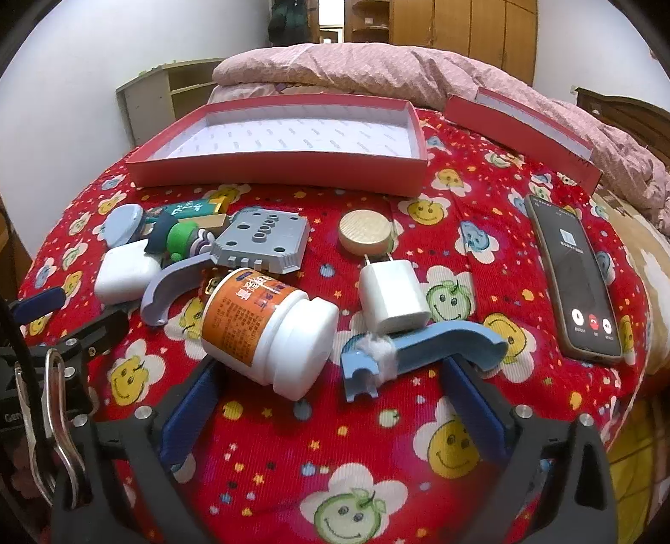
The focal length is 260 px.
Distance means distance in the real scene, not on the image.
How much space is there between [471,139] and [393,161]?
187 mm

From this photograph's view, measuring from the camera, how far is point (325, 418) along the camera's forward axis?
0.096m

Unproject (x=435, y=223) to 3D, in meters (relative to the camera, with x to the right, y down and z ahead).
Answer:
(0.068, -0.033, 0.167)

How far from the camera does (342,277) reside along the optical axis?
141mm

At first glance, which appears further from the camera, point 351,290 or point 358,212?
point 358,212

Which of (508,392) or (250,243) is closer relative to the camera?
(508,392)

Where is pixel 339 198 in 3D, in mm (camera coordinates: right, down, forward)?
(3, -52, 183)

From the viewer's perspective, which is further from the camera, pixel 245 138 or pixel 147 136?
pixel 147 136

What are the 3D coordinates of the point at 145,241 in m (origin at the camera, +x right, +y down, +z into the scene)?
(-0.123, -0.021, 0.137)

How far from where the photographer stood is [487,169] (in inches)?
8.67

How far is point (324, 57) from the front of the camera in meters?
0.613

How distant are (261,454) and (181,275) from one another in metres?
0.095

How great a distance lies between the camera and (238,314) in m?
0.084

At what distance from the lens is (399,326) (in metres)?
0.102

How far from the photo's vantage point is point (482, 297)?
12.4cm

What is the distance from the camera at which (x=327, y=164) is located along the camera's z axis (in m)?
0.170

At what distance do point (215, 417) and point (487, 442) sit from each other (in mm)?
107

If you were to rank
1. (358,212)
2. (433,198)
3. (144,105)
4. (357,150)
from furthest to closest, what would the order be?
(144,105), (357,150), (433,198), (358,212)

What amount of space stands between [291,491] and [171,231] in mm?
152

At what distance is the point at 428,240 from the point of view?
158 mm

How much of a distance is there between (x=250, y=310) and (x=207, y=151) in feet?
0.809

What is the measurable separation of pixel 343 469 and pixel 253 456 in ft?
0.119

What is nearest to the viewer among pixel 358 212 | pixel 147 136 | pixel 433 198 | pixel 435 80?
pixel 358 212
